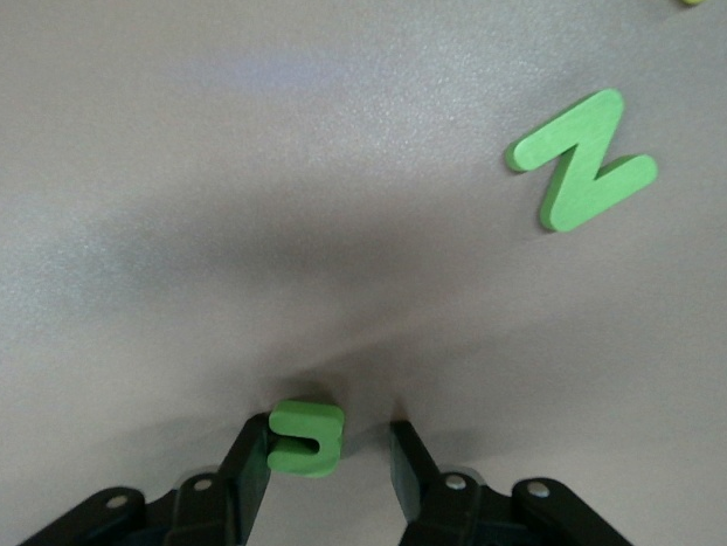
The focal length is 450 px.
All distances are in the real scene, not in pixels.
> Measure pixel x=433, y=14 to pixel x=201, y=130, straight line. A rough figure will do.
around 74 mm
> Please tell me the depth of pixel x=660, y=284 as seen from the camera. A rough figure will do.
around 138 mm
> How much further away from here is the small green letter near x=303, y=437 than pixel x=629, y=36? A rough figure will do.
around 28 mm
